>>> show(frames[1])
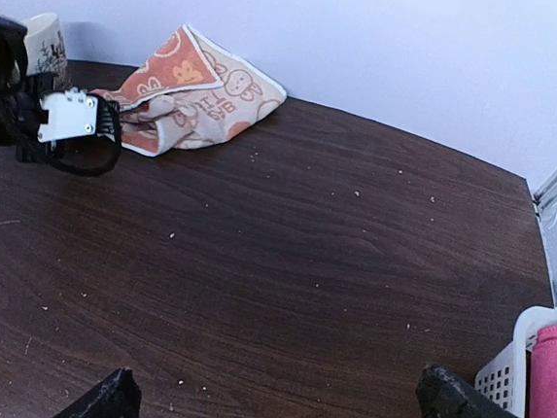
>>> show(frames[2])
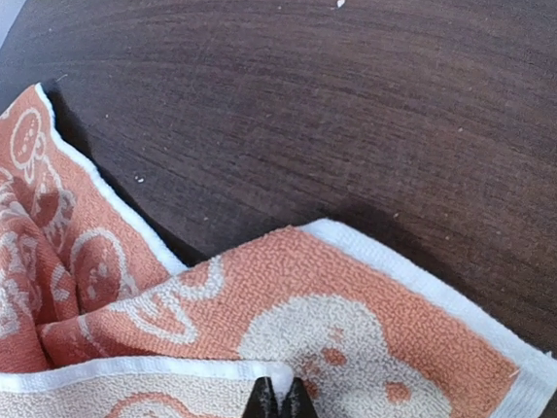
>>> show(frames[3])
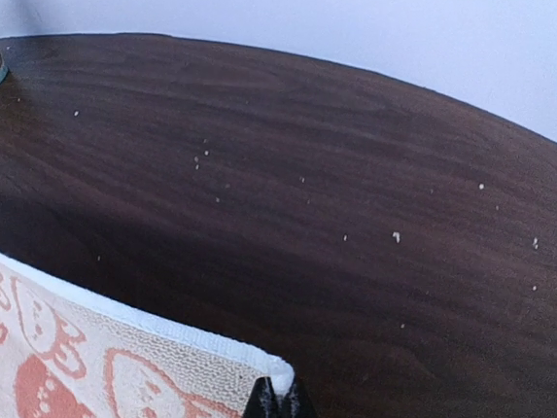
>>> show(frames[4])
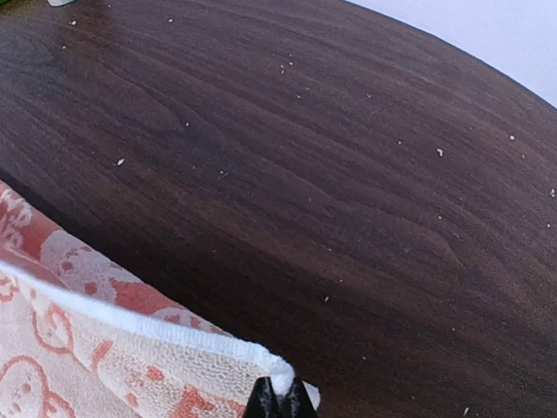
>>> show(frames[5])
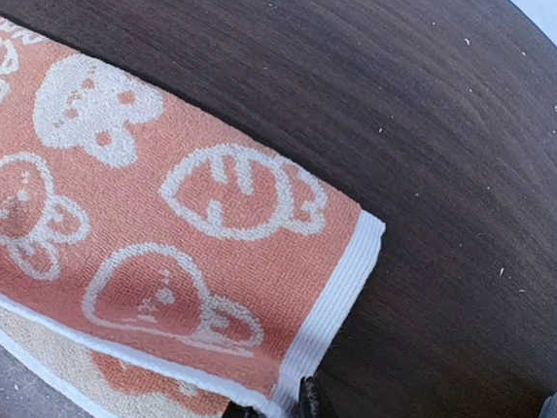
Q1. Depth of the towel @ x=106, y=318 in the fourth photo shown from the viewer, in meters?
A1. 0.144 metres

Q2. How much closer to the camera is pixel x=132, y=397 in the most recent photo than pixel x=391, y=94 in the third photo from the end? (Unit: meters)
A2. 0.158 metres

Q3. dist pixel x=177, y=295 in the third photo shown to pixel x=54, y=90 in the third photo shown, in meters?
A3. 0.267 metres

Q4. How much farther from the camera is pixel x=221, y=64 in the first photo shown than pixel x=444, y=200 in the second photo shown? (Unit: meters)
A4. 0.377 metres

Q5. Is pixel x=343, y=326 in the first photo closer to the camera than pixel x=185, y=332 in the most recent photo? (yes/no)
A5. no

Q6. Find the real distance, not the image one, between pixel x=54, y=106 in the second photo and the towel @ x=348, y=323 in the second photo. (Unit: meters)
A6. 0.243 metres

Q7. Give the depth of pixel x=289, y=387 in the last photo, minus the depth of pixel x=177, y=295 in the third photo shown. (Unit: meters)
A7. -0.074 metres

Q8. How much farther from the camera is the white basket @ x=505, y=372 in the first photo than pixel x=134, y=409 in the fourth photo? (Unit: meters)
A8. 0.084 metres

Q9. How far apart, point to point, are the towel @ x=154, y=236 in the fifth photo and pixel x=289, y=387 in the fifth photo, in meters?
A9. 0.072 metres

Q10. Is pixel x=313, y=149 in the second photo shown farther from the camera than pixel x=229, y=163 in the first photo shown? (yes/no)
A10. no

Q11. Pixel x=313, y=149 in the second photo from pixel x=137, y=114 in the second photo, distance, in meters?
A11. 0.095 metres

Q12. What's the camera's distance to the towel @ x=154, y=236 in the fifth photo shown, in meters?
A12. 0.117 metres

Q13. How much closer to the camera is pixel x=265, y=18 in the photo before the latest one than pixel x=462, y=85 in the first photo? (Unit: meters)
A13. 0.114 metres

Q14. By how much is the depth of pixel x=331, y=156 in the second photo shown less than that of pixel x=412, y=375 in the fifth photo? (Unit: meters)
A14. 0.030 metres

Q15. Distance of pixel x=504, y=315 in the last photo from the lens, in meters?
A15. 0.151 metres

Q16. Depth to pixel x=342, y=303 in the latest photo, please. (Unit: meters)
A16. 0.127 metres

